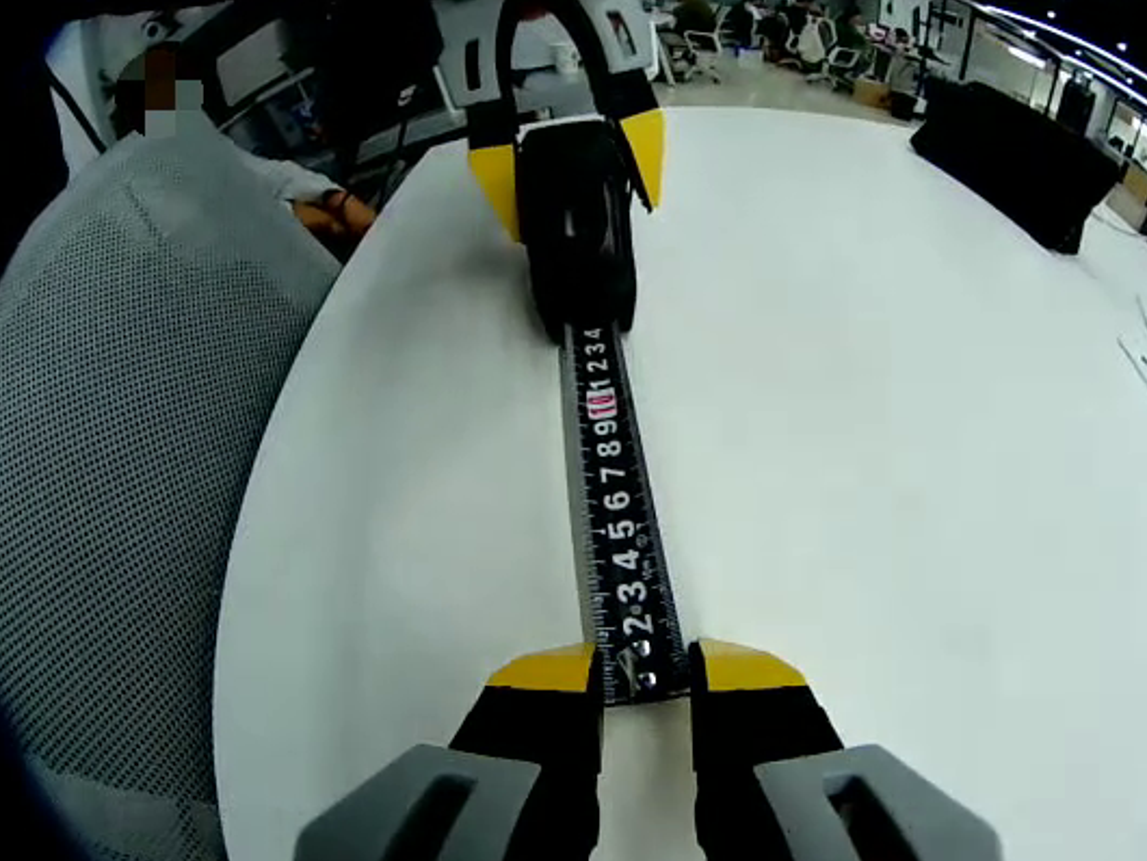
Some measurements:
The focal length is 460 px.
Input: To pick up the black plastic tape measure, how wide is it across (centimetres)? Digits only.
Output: 2.6
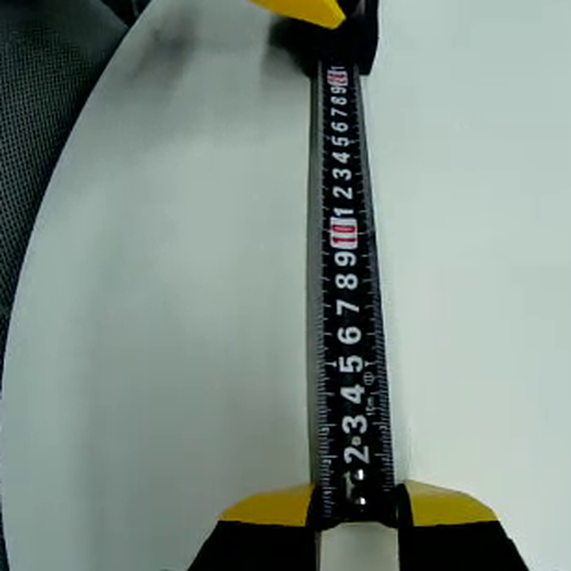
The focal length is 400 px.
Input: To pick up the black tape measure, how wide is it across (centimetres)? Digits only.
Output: 2.4
